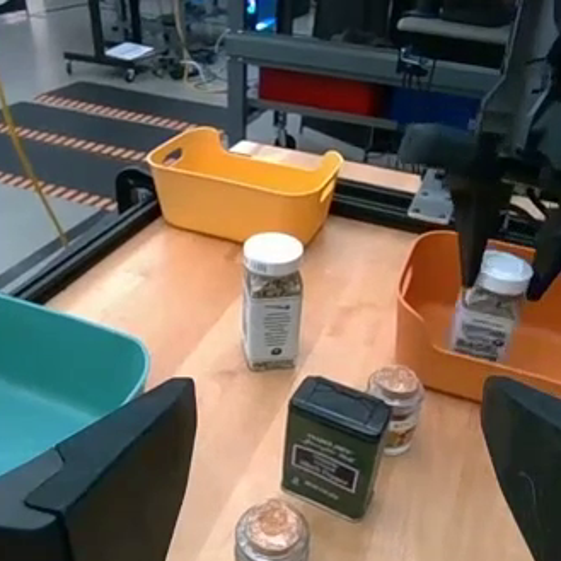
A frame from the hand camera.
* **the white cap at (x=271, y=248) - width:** 4.3 cm.
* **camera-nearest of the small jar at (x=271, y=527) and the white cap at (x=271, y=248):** The small jar.
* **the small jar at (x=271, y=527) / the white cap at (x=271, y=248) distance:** 20.4 cm.
